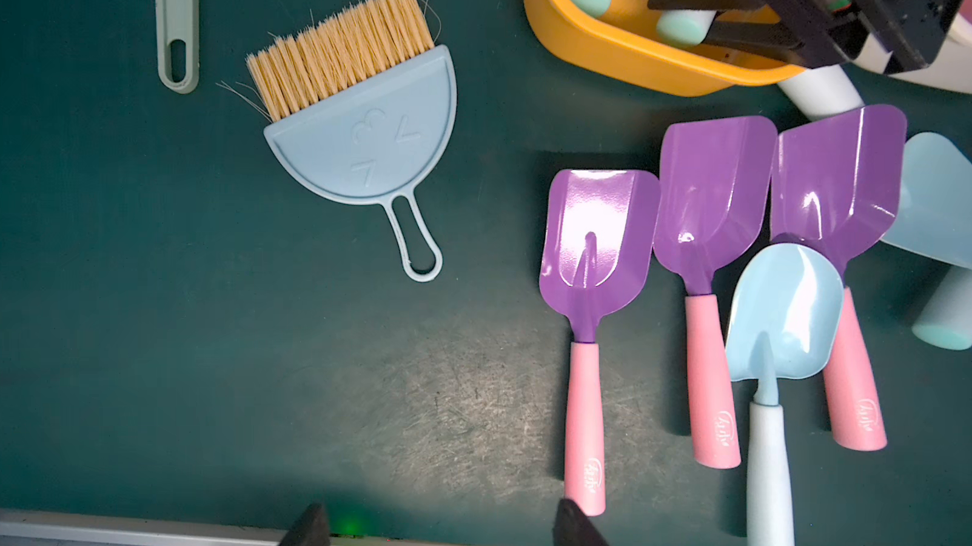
If the photo were rotated 90 degrees clockwise, which would be further right: the pale blue shovel located at 780,312 or the light blue brush located at 370,140?
the light blue brush
Sorting the pale blue shovel located at 780,312 and the light blue brush located at 370,140 by pixel row counted from the top, smallest first, which ends up first in the list: the pale blue shovel located at 780,312 or the light blue brush located at 370,140?
the light blue brush
With pixel x growing to the right, is the x of the pale blue shovel located at 780,312 minus the x of the light blue brush located at 370,140 negative or positive?
positive
Numbering the items starting from the image's left edge, which gets number 1, the light blue brush located at 370,140 or the pale blue shovel located at 780,312?
the light blue brush
